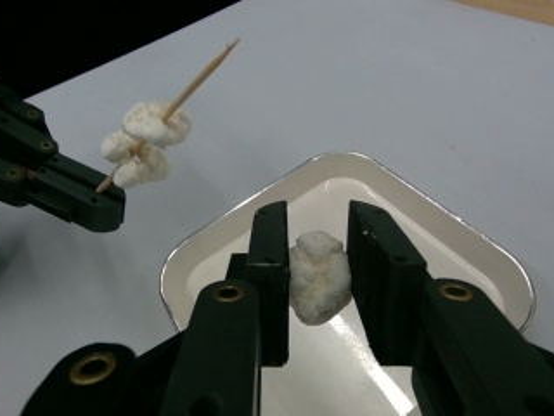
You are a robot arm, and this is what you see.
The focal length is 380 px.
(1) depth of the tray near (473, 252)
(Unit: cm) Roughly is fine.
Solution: 19 cm from the camera.
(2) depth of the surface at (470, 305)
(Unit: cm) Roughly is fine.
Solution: 6 cm from the camera.
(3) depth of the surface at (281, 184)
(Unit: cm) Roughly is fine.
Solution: 24 cm from the camera.
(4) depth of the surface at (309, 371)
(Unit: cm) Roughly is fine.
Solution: 18 cm from the camera.
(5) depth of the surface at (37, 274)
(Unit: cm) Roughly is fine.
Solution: 26 cm from the camera.
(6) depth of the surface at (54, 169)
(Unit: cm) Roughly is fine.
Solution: 19 cm from the camera.
